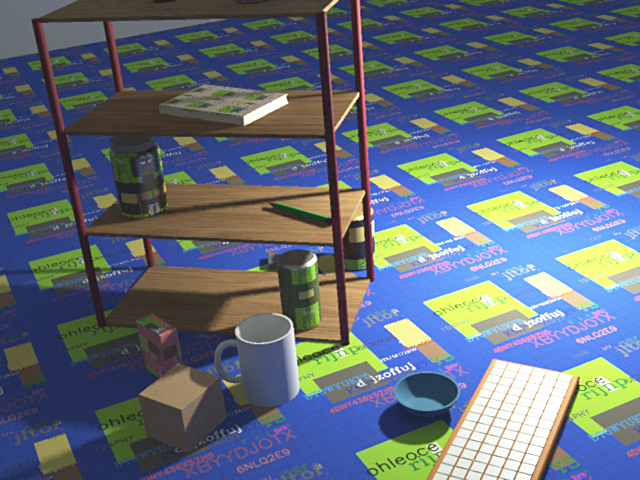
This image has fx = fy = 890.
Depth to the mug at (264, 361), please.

around 4.2 feet

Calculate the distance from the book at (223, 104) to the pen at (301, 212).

around 0.7 feet

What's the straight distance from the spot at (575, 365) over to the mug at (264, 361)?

around 1.5 feet

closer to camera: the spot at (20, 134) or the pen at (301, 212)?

the pen at (301, 212)

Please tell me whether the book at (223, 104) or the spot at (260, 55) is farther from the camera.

the spot at (260, 55)

